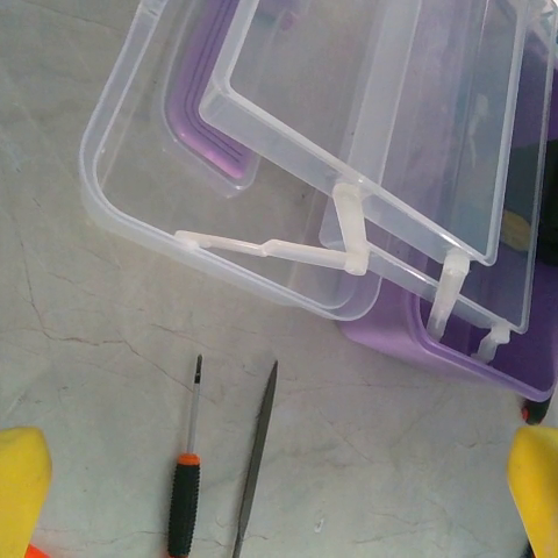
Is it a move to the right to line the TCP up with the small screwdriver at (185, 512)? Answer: no
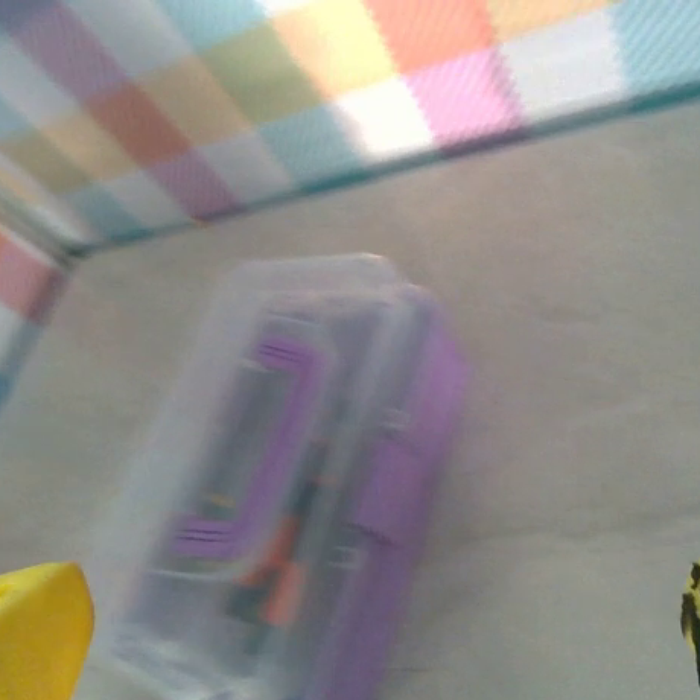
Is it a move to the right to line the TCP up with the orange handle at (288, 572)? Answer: no
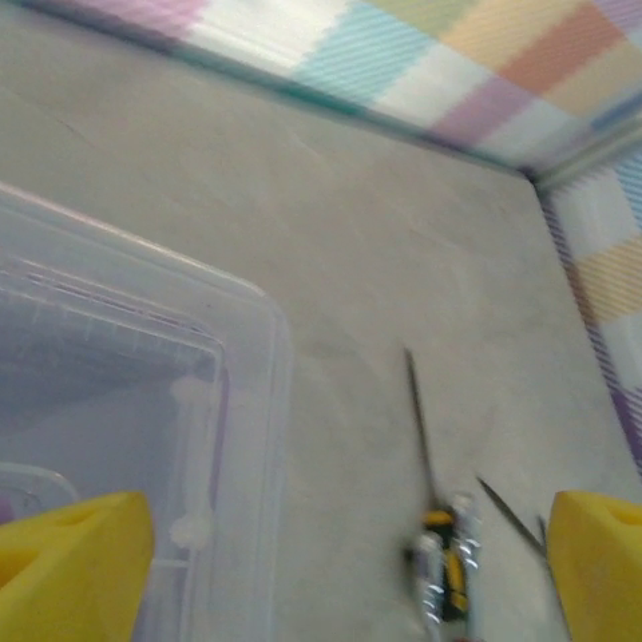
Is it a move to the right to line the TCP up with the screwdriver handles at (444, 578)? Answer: yes
